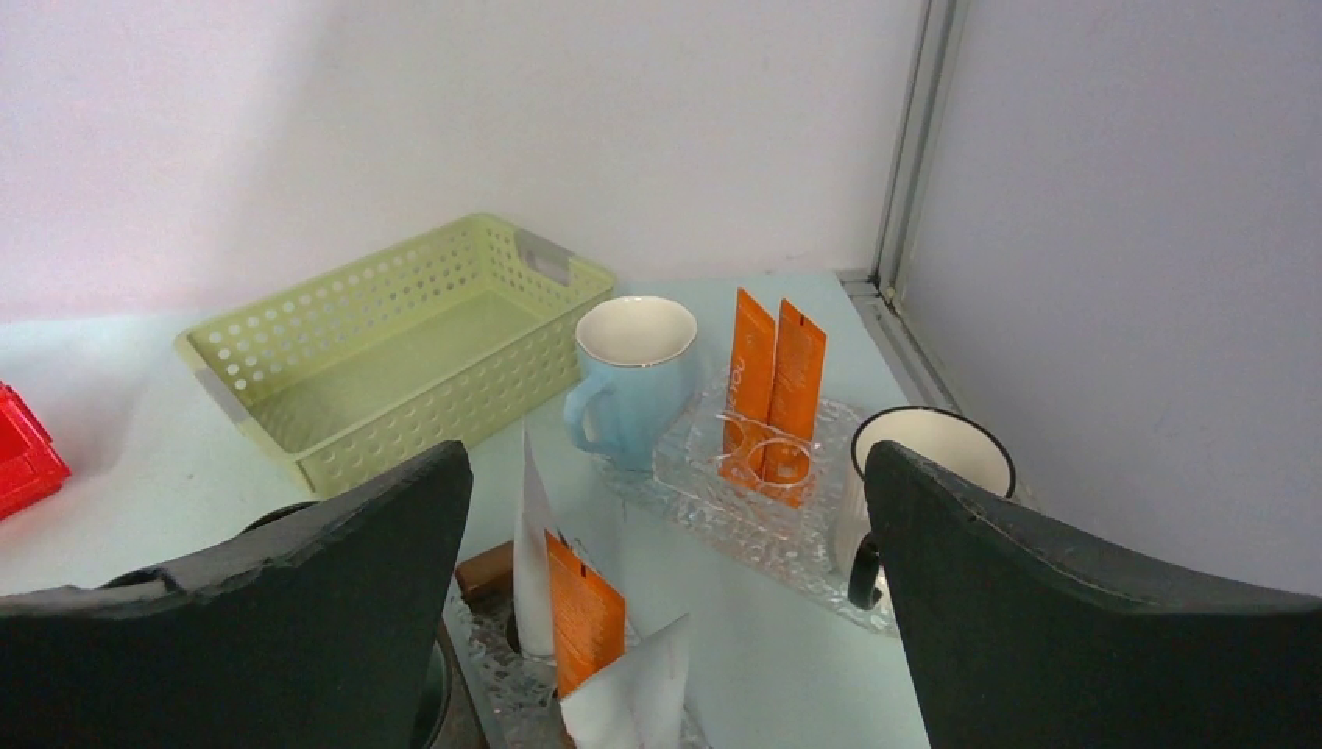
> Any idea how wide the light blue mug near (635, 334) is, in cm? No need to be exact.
8 centimeters
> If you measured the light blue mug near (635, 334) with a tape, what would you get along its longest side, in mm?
123 millimeters
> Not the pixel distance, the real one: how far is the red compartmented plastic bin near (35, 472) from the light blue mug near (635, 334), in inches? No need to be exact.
17 inches
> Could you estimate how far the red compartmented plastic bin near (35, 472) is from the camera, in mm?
470 millimeters
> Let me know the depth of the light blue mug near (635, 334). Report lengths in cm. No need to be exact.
49 centimeters
